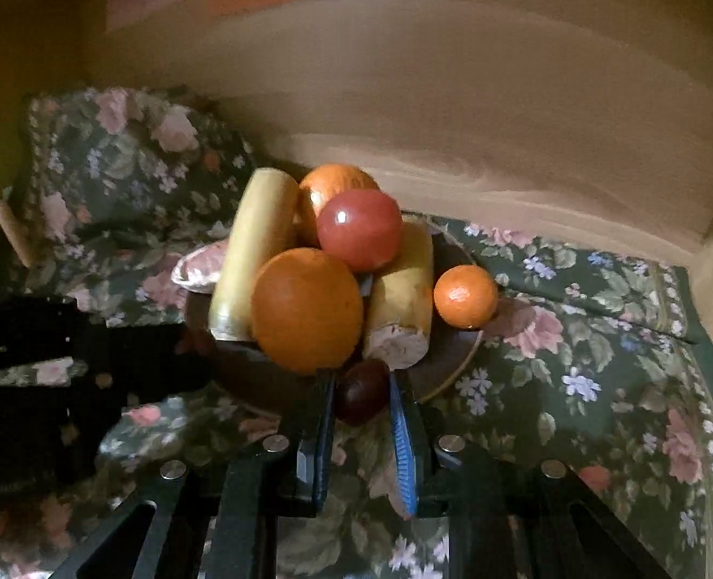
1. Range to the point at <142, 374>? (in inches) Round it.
around 4 inches
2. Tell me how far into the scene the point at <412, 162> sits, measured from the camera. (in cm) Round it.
around 28 centimeters
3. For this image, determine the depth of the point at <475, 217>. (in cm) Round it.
around 28 centimeters
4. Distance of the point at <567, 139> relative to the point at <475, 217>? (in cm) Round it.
around 11 centimeters
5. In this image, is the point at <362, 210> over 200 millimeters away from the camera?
no
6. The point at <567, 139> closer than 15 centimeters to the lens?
no
